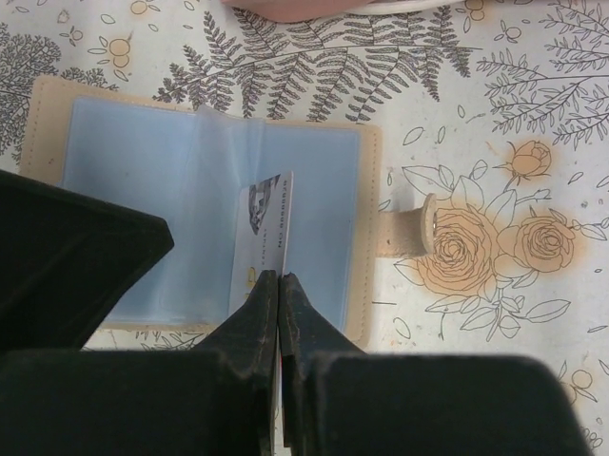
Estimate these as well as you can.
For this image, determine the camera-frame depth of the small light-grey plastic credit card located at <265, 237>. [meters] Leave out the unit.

0.151

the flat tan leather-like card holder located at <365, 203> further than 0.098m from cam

Yes.

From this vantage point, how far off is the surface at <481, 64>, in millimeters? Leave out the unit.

205

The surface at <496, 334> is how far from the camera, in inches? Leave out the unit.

7.4

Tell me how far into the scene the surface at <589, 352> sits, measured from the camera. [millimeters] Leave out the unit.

187

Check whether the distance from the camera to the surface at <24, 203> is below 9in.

Yes.

